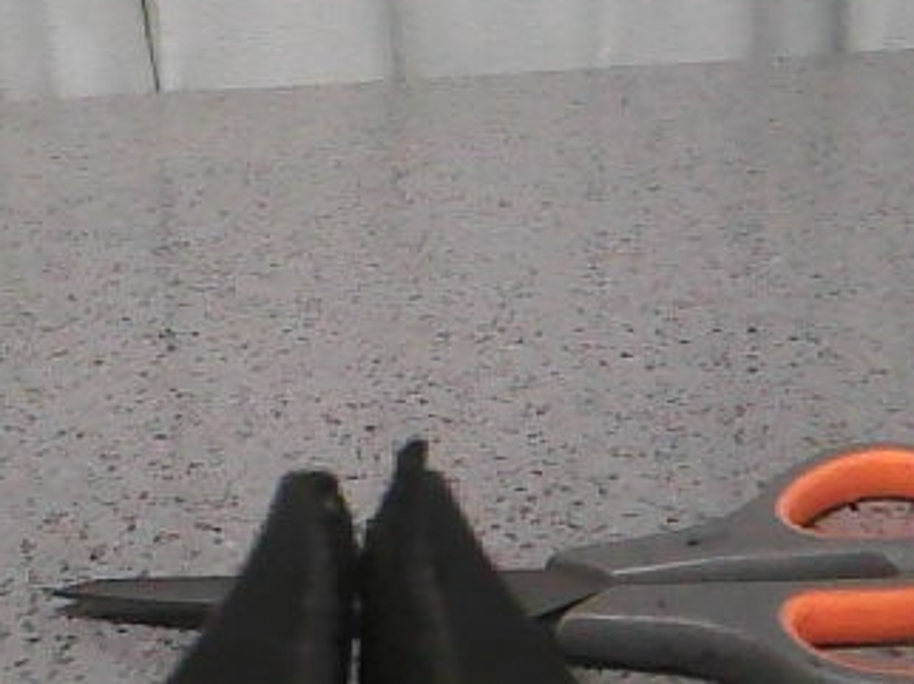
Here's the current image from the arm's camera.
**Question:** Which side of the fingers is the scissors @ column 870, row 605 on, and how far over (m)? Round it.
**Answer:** right 0.09 m

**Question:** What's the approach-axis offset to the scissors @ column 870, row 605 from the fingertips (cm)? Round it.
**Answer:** 11 cm

